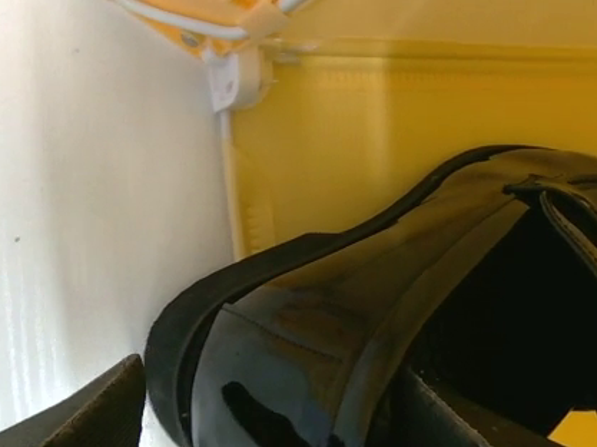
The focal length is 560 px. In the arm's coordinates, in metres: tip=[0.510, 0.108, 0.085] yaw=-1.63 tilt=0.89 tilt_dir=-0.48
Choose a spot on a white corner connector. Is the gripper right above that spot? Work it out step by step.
White corner connector: at (238, 79)
Spot straight below the gripper: (263, 365)
Error right in the image ≈ 0.016 m (as if seen from straight overhead; perspective puts the point's pixel left of the landing spot)
Error up in the image ≈ 0.090 m
Image right, in the arm's axes = (cos(yaw), sin(yaw)) = (cos(-1.63), sin(-1.63)) = (-0.059, -0.998)
Image up, in the arm's axes = (-sin(yaw), cos(yaw)) = (0.998, -0.059)
Move = error right × image right + error up × image up = 0.016 × (-0.059, -0.998) + 0.090 × (0.998, -0.059) = (0.089, -0.021) m
New position = tip + move = (0.510, 0.108) + (0.089, -0.021) = (0.599, 0.087) m
Length of the move = √(0.089² + (-0.021)²) = 0.091 m
Lined up (within 0.02 m)? 0.091 ≥ 0.02, so no
